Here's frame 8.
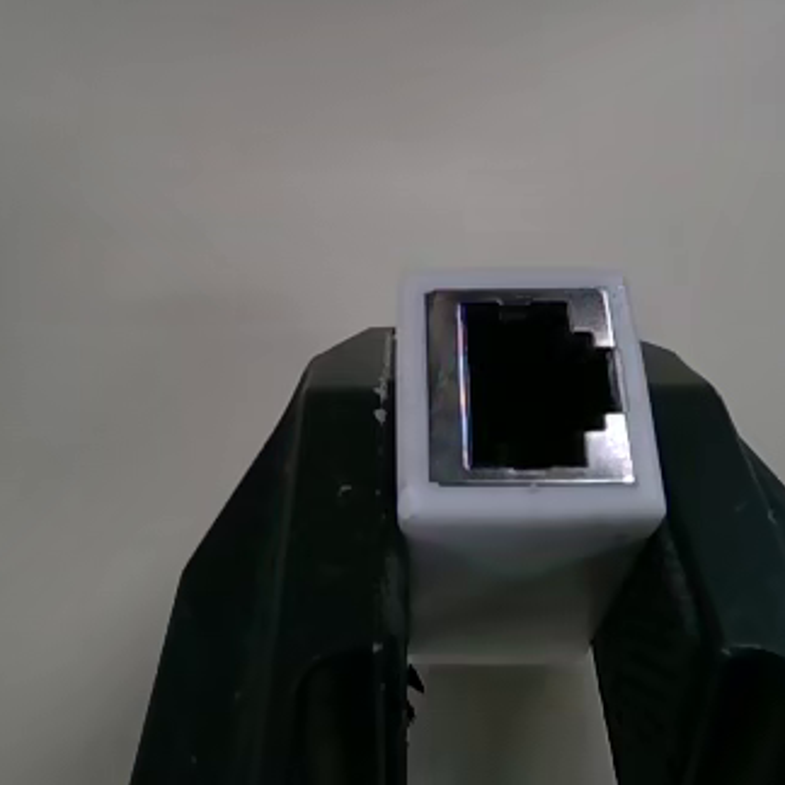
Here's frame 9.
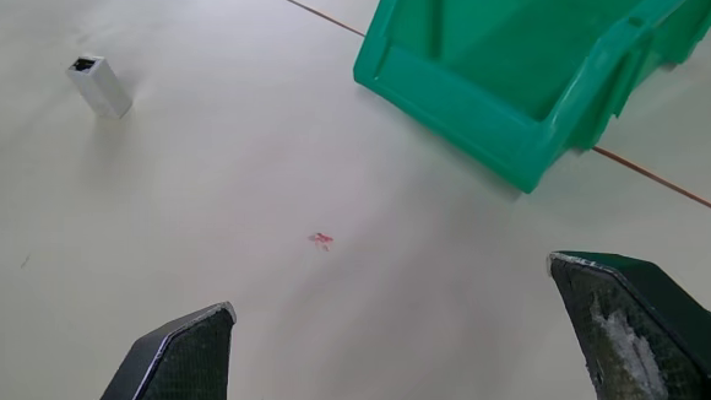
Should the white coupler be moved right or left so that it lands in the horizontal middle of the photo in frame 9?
right

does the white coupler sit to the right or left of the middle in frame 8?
right

